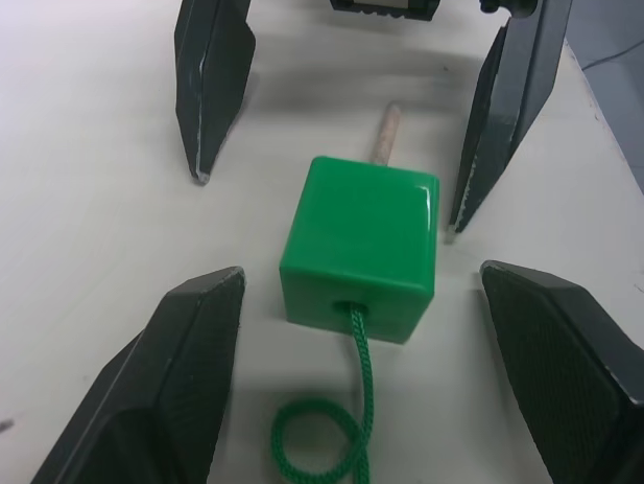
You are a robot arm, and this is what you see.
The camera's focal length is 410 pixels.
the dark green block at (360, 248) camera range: 8.2 cm
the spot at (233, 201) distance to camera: 11.9 cm
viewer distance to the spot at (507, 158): 9.9 cm
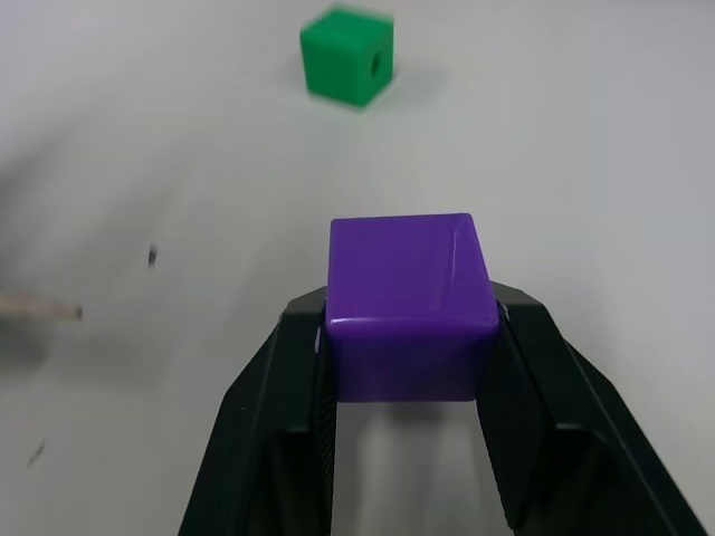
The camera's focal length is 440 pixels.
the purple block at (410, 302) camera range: 7.3 cm
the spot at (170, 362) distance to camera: 11.9 cm
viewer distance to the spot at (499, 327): 7.1 cm
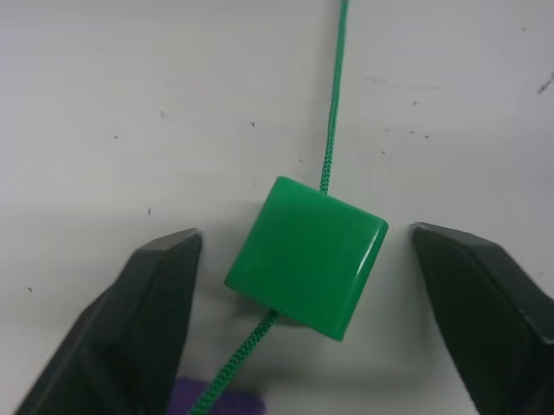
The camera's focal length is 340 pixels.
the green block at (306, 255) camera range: 8.0 cm
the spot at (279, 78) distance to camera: 11.3 cm
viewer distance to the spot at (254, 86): 11.4 cm
